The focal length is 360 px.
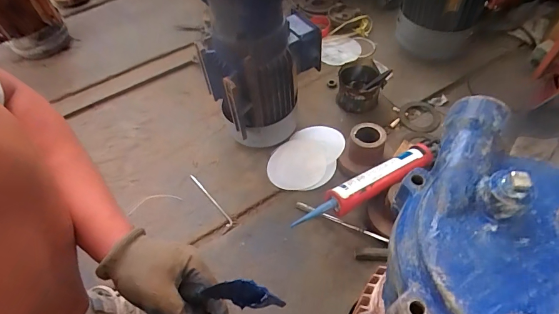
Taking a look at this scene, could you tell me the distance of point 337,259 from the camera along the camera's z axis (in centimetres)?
68.2

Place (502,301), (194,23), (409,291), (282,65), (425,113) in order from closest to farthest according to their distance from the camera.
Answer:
(502,301), (409,291), (282,65), (425,113), (194,23)

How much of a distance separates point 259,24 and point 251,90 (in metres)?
0.126

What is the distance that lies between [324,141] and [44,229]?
606 mm

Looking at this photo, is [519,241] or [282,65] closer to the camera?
[519,241]

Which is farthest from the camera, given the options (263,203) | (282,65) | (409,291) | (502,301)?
(263,203)

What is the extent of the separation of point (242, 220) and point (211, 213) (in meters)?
0.067

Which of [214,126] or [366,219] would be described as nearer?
[366,219]

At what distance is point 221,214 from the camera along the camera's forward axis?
2.465 feet

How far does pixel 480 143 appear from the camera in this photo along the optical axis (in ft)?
0.864

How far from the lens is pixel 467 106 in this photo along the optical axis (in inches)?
11.10

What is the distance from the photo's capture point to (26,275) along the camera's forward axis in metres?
0.312

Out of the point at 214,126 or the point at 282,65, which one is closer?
the point at 282,65

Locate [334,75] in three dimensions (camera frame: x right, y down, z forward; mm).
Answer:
(142, -211, 933)

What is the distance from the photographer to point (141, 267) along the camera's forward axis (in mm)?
395

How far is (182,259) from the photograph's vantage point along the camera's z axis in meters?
0.406

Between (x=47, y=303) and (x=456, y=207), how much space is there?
40.1cm

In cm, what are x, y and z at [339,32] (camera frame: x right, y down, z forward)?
(17.9, -36.8, 106.9)

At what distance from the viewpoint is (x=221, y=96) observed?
2.596 feet

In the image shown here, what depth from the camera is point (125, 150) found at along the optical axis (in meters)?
0.883

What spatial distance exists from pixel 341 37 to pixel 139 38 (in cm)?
70.3

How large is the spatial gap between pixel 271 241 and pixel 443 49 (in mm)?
667

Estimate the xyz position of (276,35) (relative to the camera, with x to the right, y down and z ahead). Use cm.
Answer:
(-0.6, -21.4, 63.7)
